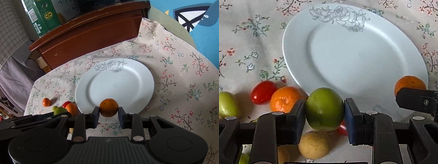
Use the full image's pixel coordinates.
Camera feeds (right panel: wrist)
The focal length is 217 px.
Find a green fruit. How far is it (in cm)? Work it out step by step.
Location: (324, 109)
Endpoints: (325, 87), (325, 131)
Apparent size = 131 - 87 = 44 px
Actual size ≈ 3.0 cm
Distance = focal length * actual size / apparent size = 217 * 3.0 / 44 = 14.8 cm
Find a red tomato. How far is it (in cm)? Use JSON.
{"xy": [263, 92], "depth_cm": 20.7}
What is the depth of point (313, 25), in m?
0.30
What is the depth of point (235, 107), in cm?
18.6
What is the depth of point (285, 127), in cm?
10.4
